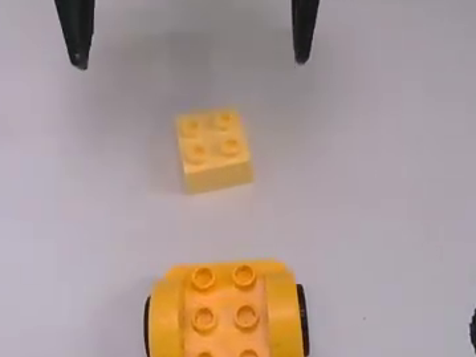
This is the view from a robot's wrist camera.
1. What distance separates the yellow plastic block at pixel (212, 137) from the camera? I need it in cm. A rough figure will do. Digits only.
25
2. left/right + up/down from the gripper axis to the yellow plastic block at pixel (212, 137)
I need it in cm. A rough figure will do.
1 to the left / 5 down
